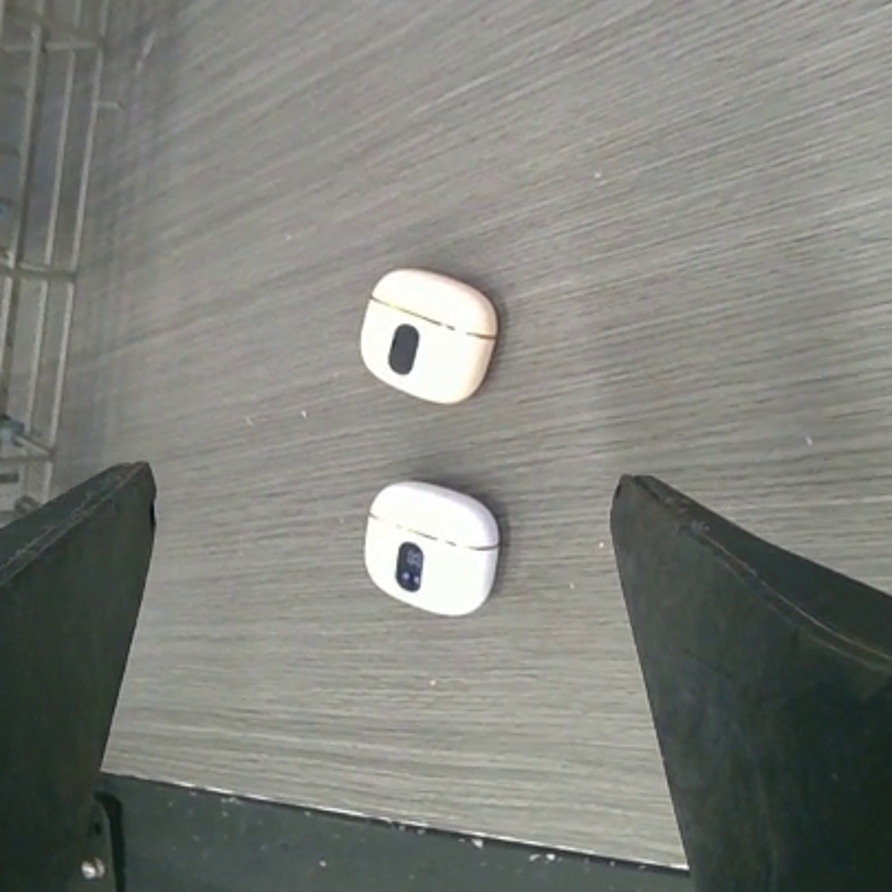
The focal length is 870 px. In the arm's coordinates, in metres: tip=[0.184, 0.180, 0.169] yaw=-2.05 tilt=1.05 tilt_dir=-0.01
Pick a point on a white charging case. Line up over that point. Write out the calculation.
White charging case: pixel (432, 538)
Spot straight below the gripper: (695, 455)
Error right in the image ≈ -0.086 m
Error up in the image ≈ -0.032 m
Image right, in the arm's axes = (cos(yaw), sin(yaw)) = (cos(-2.05), sin(-2.05)) = (-0.461, -0.887)
Image up, in the arm's axes = (-sin(yaw), cos(yaw)) = (0.887, -0.461)
Move = error right × image right + error up × image up = -0.086 × (-0.461, -0.887) + (-0.032) × (0.887, -0.461) = (0.011, 0.091) m
New position = tip + move = (0.184, 0.180) + (0.011, 0.091) = (0.195, 0.271) m
Distance to move = √(0.011² + 0.091²) = 0.092 m
Lined up already (within 0.02 m)? 0.092 ≥ 0.02, so no
